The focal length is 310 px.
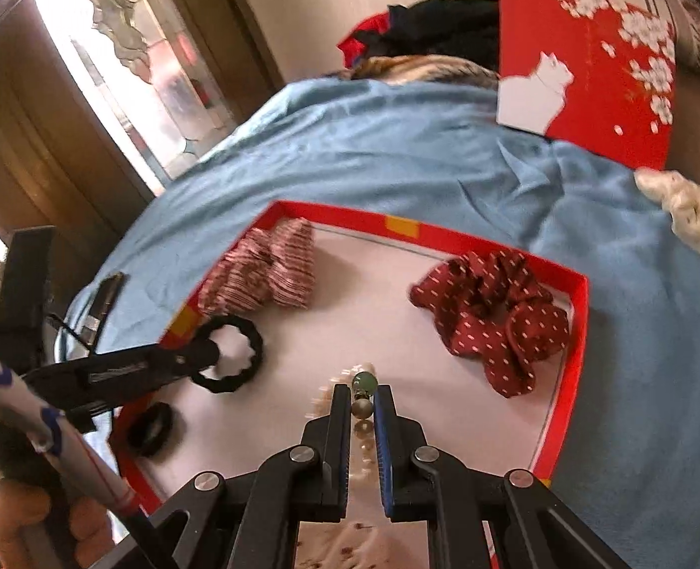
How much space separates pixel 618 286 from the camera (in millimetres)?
160

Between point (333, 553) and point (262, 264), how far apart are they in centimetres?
18.5

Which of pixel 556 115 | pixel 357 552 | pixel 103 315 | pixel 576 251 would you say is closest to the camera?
pixel 357 552

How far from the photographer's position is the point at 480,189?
254 millimetres

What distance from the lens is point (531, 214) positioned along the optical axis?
225 millimetres

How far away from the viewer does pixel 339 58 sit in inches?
29.41

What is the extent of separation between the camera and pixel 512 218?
0.745ft

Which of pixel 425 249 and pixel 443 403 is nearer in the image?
pixel 443 403

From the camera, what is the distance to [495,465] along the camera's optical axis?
0.405 ft

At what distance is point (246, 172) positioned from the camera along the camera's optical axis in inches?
16.39

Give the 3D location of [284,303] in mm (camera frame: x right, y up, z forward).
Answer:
(-45, -12, 209)

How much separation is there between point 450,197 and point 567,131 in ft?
0.678

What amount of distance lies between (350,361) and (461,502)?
136mm

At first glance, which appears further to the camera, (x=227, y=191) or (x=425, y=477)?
(x=227, y=191)

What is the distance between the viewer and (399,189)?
27.7cm

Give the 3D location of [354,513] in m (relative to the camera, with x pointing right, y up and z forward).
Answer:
(0.001, -0.116, 0.125)

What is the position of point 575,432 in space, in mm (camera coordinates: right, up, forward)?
(125, -79, 121)

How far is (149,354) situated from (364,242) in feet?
0.567

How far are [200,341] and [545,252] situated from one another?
0.258m

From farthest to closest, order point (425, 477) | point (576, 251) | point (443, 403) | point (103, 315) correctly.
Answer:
point (103, 315)
point (576, 251)
point (443, 403)
point (425, 477)

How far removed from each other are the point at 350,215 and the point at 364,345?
105 millimetres

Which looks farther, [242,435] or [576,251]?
[576,251]

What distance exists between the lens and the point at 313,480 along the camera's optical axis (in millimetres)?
61
